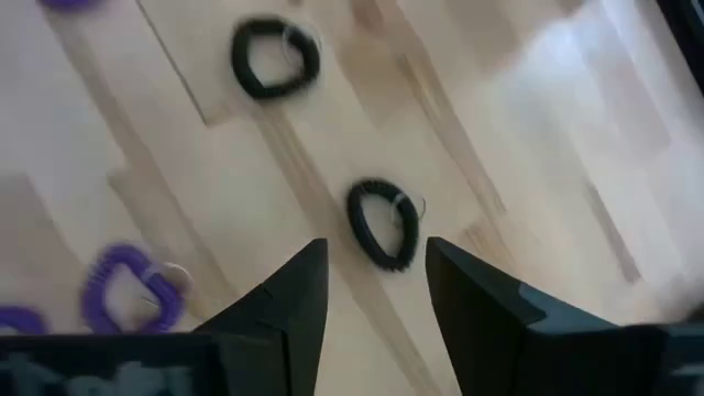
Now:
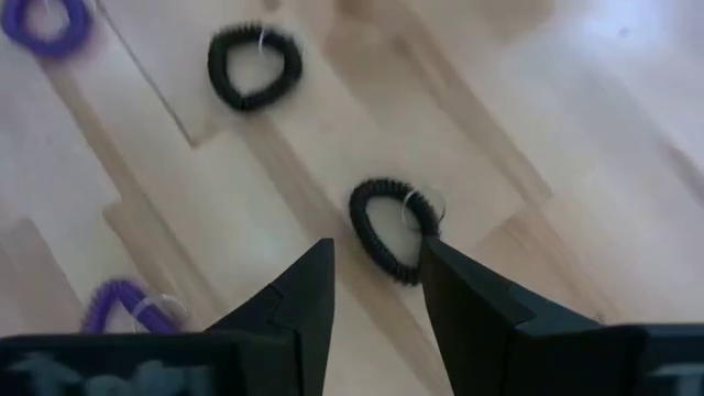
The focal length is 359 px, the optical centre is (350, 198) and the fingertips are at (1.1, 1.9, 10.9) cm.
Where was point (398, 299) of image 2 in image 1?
[379, 282]
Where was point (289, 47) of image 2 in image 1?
[309, 48]
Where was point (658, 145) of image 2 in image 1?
[581, 183]
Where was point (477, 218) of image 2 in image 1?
[448, 222]
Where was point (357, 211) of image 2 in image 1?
[354, 206]
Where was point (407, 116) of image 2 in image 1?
[402, 127]
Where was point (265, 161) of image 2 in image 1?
[275, 149]
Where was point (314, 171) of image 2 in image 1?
[317, 163]
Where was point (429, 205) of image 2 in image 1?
[414, 208]
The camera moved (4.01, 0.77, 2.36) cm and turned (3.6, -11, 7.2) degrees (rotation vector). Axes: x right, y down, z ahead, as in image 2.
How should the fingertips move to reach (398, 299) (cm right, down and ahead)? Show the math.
Match in image 1: (379, 282)
Lens distortion: small
Corrected for the turn = (379, 282) rotated by (-3.6, 11, -7.2) degrees = (464, 301)
Parallax in x = 464 - 398 = 66 px
Pixels from centre = 464 - 350 = 114 px
Depth = (focal length * move right - pixels from centre * move ahead) / parallax = (359 * 4.01 - 114 * 2.36) / 66 = (1439.59 - 269.04) / 66 = 1170.55 / 66 = 17.7 cm
Right of the camera = (x - centre x) * depth / focal length = (398 - 350) * 17.7 / 359 = 2.4 cm
Down from the camera = (y - centre y) * depth / focal length = (299 - 198) * 17.7 / 359 = 5.0 cm
Offset = (right, down, depth) - fingertips = (2.4, 5.0, 17.7) - (1.1, 1.9, 10.9) = (1.3, 3.1, 6.8) cm
Between the fingers? no
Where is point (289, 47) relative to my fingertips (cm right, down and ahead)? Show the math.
Match in image 1: (309, 48)
Lens distortion: small
Corrected for the turn = (309, 48) rotated by (-3.6, 11, -7.2) degrees = (362, 77)
Parallax in x = 362 - 289 = 73 px
Pixels from centre = 362 - 350 = 12 px
Depth = (focal length * move right - pixels from centre * move ahead) / parallax = (359 * 4.01 - 12 * 2.36) / 73 = (1439.59 - 28.32) / 73 = 1411.27 / 73 = 19.3 cm
Right of the camera = (x - centre x) * depth / focal length = (289 - 350) * 19.3 / 359 = -3.3 cm
Down from the camera = (y - centre y) * depth / focal length = (47 - 198) * 19.3 / 359 = -8.1 cm
Offset = (right, down, depth) - fingertips = (-3.3, -8.1, 19.3) - (1.1, 1.9, 10.9) = (-4.4, -10.0, 8.4) cm
Between the fingers? no
